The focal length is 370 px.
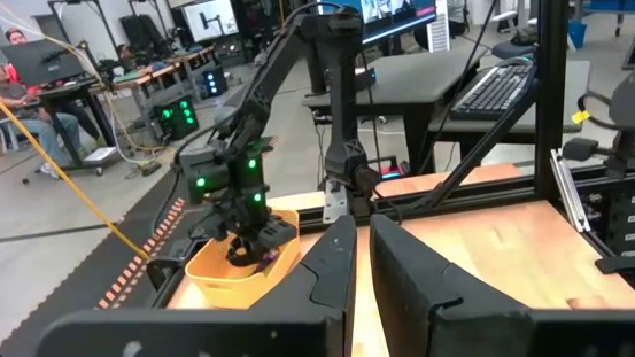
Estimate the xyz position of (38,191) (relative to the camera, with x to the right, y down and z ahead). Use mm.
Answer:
(-2936, 132, 3951)

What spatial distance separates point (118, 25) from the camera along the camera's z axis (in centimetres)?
496.4

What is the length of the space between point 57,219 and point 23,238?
0.871 feet

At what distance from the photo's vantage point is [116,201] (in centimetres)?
328.1

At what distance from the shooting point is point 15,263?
105.09 inches

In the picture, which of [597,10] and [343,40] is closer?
[343,40]

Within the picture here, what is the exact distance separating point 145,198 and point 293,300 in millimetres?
3492

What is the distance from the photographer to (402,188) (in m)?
0.844

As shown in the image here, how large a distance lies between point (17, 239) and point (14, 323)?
1.240 meters

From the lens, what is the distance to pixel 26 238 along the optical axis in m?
2.999

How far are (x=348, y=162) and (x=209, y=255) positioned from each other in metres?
0.305

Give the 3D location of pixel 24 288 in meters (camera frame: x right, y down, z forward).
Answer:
(-1.827, 0.688, 2.354)

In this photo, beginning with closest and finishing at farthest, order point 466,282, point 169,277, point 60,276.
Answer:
point 466,282, point 169,277, point 60,276

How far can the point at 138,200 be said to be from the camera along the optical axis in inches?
126.12

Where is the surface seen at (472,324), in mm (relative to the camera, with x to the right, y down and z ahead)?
(19, 18, 45)

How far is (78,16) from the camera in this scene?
14.678 ft

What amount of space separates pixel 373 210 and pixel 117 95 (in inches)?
183.48

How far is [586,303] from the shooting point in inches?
18.95

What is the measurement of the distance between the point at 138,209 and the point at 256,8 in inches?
146.28

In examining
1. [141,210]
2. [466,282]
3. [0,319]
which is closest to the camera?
[466,282]

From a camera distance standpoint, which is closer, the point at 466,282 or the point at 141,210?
the point at 466,282

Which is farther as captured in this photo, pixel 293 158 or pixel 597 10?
pixel 597 10

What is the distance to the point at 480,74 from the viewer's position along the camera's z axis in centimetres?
120.3
